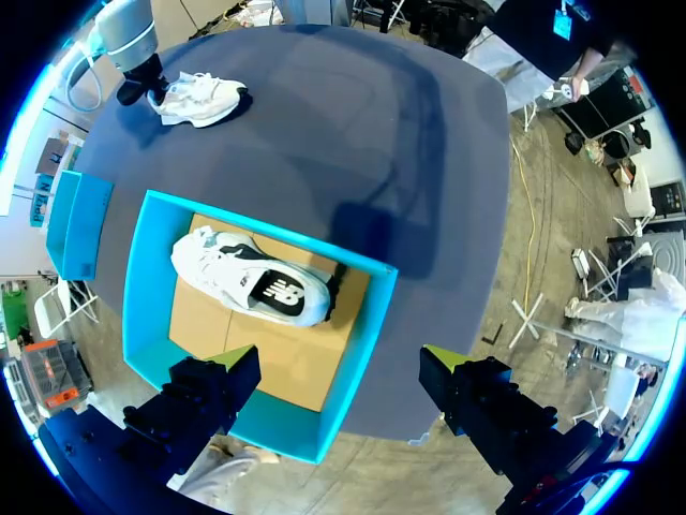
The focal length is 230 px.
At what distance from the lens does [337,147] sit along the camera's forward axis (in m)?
0.377

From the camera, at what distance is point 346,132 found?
0.377m

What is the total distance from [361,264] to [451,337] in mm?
265

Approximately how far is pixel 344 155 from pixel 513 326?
1.524m

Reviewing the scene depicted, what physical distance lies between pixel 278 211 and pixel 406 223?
0.729ft

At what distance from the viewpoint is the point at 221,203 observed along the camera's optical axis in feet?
1.233

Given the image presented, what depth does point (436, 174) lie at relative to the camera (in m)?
0.376

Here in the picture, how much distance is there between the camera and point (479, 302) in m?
0.371

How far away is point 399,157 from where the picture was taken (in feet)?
1.234

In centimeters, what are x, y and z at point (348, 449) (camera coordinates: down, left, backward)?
(125.3, -5.2, -114.6)

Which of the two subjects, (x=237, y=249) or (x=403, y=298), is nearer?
(x=237, y=249)

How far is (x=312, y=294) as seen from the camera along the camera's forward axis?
26.0cm

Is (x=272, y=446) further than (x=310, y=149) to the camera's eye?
No

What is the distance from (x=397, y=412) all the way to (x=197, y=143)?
2.327 feet

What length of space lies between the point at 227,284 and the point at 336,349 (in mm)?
208

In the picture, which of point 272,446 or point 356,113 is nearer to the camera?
point 272,446

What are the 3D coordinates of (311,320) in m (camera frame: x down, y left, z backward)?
(0.067, 0.035, -0.256)

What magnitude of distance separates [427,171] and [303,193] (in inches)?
9.04

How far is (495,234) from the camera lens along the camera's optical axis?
374 mm

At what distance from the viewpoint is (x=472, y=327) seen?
37.1 centimetres

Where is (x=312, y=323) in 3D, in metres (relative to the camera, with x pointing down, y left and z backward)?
(0.072, 0.034, -0.261)
